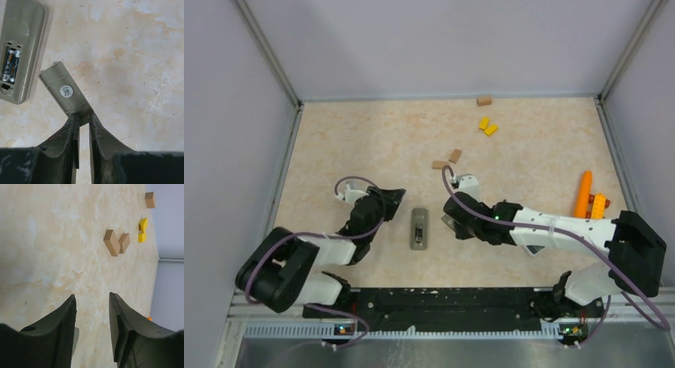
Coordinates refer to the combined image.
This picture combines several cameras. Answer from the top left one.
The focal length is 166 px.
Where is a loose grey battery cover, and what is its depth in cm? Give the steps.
Position in the image: (65, 92)
Opposite edges: (49, 68), (85, 123)
Span in pixels = √((85 - 49)² + (123 - 68)²) = 66 px
Actual span ≈ 5.9 cm
Depth = focal length · actual span / span in pixels = 166 · 5.9 / 66 = 14.8 cm
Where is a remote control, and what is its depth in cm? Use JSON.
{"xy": [20, 50], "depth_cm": 20.3}
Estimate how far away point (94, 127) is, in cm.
10.6
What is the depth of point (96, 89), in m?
0.22
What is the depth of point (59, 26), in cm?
21.0
